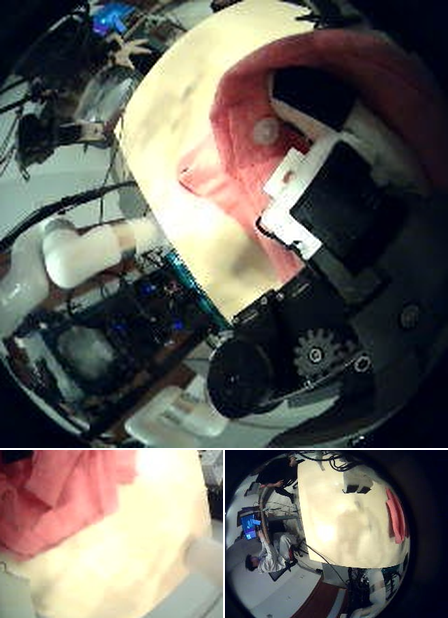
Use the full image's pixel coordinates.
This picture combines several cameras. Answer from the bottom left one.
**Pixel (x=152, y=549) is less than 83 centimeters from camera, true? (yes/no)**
yes

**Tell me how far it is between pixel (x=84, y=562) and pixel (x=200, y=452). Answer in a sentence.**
Taking depth into account, pixel (x=84, y=562) and pixel (x=200, y=452) are 181.3 centimeters apart.

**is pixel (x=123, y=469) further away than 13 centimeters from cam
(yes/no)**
yes

